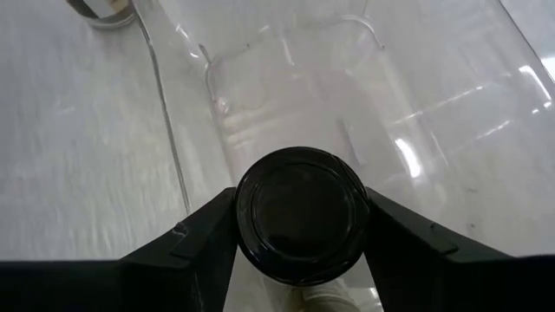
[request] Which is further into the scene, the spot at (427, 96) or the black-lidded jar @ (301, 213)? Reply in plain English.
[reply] Ranking the spot at (427, 96) and the black-lidded jar @ (301, 213) by depth, the farther comes out as the spot at (427, 96).
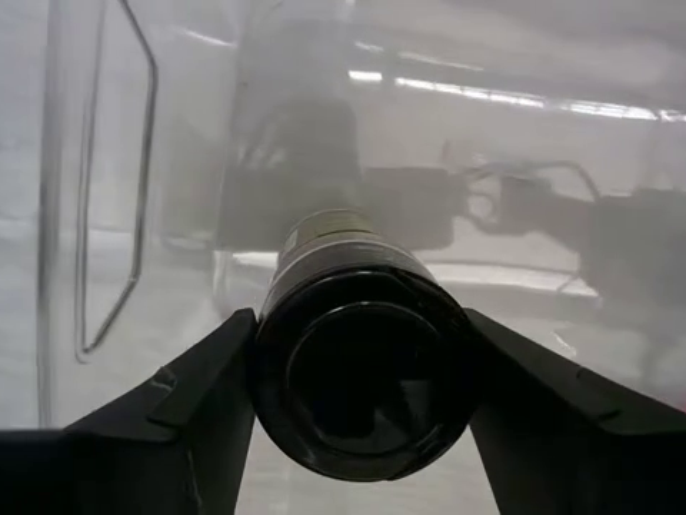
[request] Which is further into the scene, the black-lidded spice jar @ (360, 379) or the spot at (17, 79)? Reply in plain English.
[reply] Ranking the black-lidded spice jar @ (360, 379) and the spot at (17, 79) by depth, the farther comes out as the spot at (17, 79).
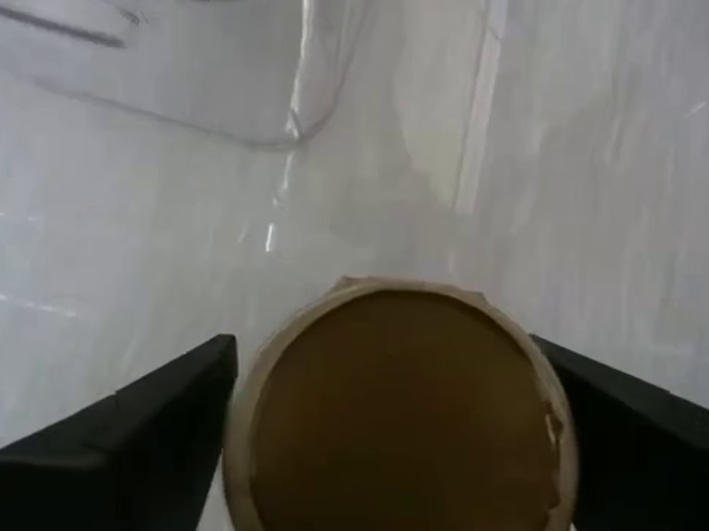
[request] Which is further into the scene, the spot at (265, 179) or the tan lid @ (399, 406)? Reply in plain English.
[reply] Ranking the spot at (265, 179) and the tan lid @ (399, 406) by depth, the farther comes out as the spot at (265, 179).
